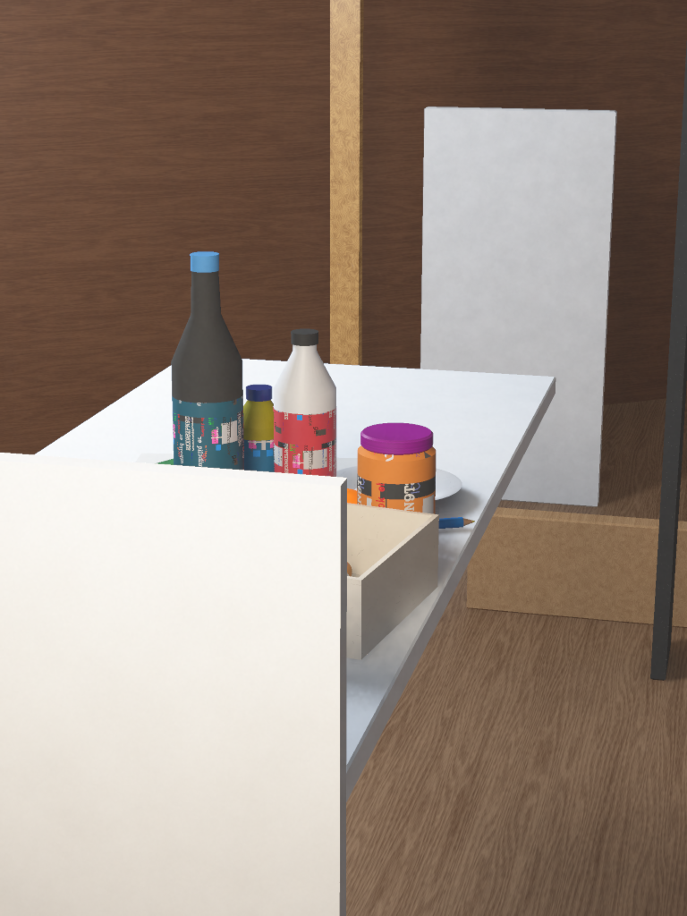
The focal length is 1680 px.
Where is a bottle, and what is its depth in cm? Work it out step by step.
Position in the image: (305, 411)
Endpoints: (274, 402), (335, 402)
Span in pixels = 335 - 274 = 61 px
Real span: about 6.7 cm
Depth = focal length * real span / span in pixels = 1680 * 6.7 / 61 = 184.5 cm
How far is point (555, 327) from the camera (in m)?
4.41
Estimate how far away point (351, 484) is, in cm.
196.7
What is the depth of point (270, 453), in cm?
188.4
